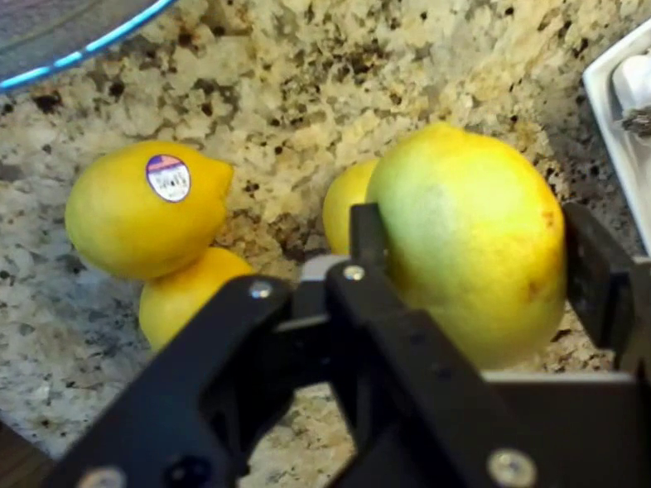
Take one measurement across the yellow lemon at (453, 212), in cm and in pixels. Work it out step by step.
Physical size ≈ 6.8 cm
Opposite edges: (400, 142), (550, 342)
Size in the image = √((550 - 400)² + (342 - 142)²) = 250 px
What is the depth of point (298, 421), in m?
0.38
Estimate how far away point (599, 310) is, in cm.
13.9
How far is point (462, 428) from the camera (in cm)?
7.4
